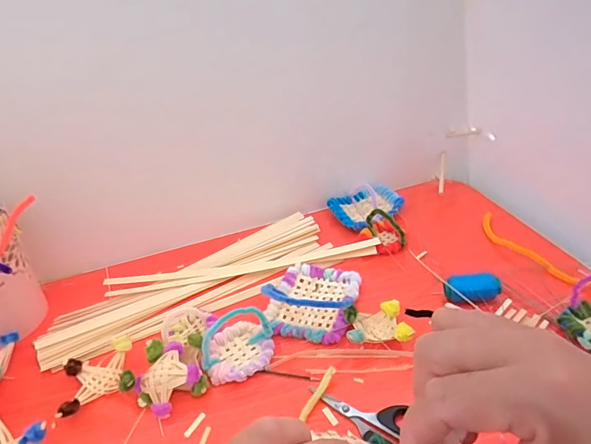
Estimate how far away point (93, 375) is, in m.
0.392
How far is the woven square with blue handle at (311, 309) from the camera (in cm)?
44.5
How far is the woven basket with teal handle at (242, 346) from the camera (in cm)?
40.0
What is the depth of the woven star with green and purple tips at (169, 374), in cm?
39.1
